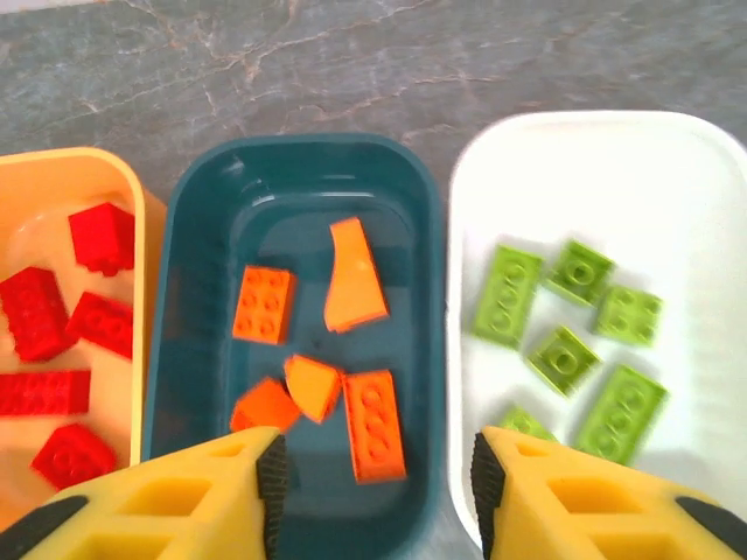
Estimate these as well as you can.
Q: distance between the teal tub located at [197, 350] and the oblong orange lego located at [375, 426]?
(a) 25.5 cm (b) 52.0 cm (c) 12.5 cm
(c)
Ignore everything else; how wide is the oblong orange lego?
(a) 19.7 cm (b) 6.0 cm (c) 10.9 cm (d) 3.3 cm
(d)
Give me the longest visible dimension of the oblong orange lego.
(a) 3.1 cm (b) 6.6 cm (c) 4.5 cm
(b)
